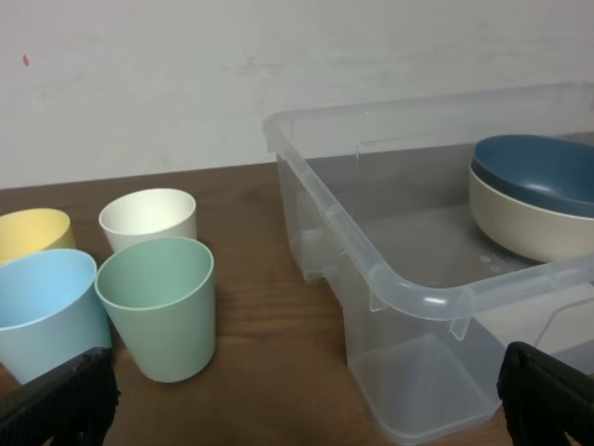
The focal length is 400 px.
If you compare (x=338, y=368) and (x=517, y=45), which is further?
(x=517, y=45)

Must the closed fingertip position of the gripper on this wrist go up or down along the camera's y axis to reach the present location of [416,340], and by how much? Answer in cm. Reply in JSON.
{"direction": "down", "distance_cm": 2.0}

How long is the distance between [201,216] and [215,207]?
0.025 meters

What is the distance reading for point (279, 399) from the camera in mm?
276

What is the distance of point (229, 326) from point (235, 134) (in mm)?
334

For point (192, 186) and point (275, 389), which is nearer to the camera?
point (275, 389)

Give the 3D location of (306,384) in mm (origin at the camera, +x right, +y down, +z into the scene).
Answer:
(7, 115, 285)

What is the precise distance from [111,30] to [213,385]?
44.6cm

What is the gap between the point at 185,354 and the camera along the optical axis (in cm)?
27.5

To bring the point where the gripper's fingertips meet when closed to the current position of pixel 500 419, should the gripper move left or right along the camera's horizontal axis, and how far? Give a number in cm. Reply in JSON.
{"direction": "right", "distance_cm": 4.2}

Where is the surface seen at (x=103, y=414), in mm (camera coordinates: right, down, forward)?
(-43, 43, 89)

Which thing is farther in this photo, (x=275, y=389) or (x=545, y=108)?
(x=545, y=108)

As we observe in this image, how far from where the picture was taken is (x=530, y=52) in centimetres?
58.8

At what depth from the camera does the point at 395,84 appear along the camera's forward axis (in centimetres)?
58.3

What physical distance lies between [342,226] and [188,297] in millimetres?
108

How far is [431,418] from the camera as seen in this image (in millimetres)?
233

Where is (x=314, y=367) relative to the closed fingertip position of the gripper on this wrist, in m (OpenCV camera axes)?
(0.014, 0.073, 0.203)

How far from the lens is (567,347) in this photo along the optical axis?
0.235 m

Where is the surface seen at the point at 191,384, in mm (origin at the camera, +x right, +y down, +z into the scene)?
(-76, 116, 288)

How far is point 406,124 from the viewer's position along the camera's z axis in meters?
0.408

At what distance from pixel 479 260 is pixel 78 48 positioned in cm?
53.1

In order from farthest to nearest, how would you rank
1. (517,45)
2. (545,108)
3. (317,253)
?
(517,45) > (545,108) > (317,253)

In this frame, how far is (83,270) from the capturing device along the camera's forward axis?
28.3 centimetres

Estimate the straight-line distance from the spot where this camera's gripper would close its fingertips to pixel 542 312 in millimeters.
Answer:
159

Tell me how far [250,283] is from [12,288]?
0.610ft

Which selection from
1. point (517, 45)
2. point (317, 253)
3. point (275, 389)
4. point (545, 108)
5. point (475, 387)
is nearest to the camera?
point (475, 387)

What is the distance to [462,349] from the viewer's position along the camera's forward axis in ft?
0.643
